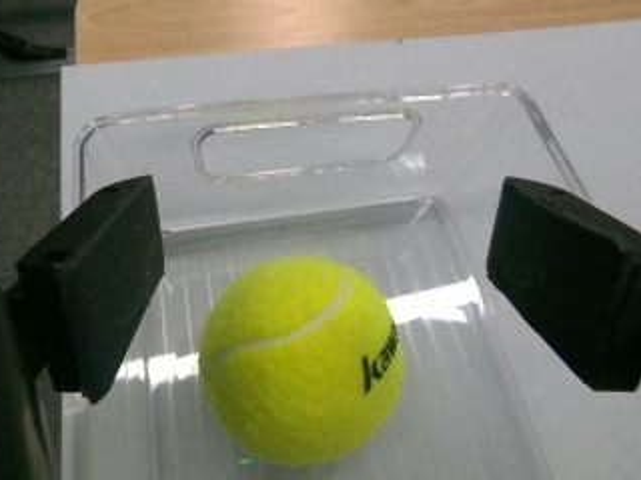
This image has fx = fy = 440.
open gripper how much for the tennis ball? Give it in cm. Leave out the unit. 6.0
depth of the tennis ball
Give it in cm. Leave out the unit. 11.8
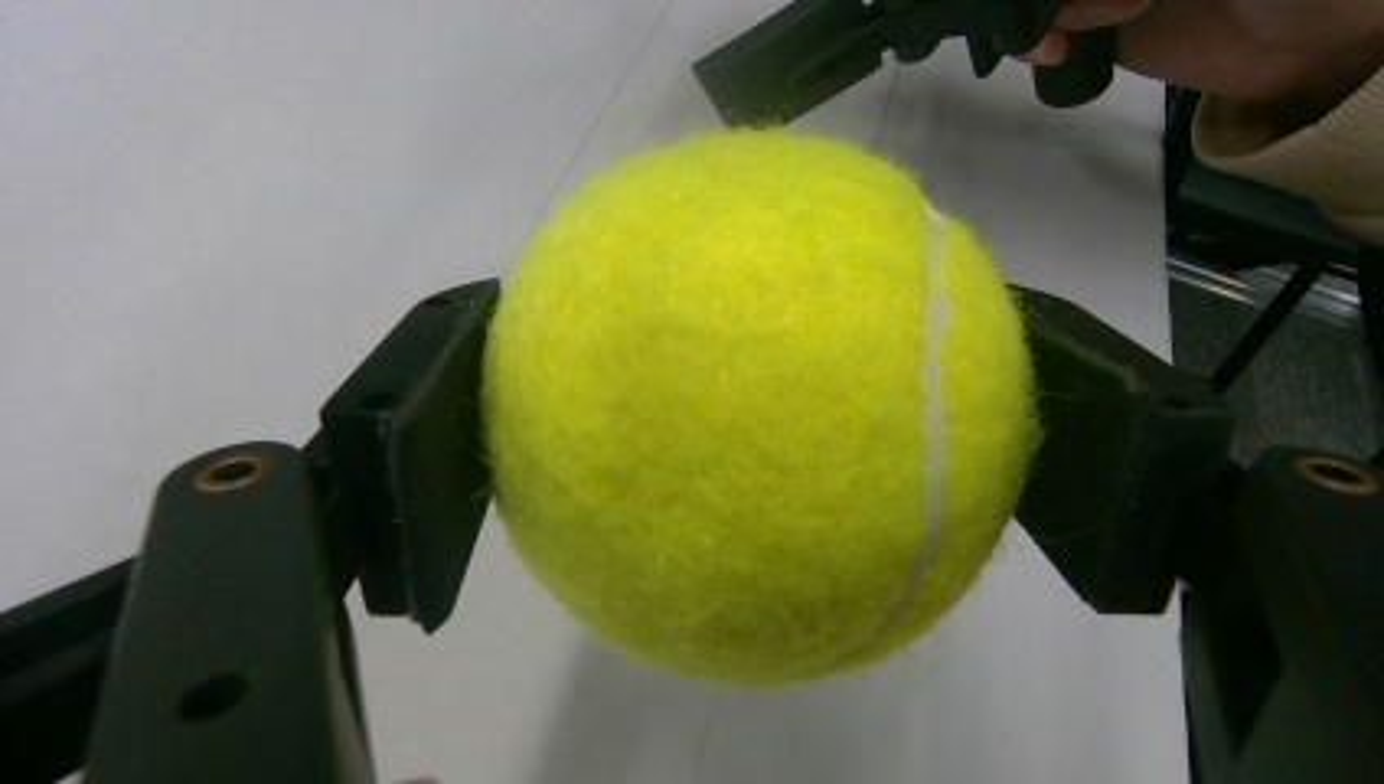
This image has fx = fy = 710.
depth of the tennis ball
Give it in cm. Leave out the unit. 5.8
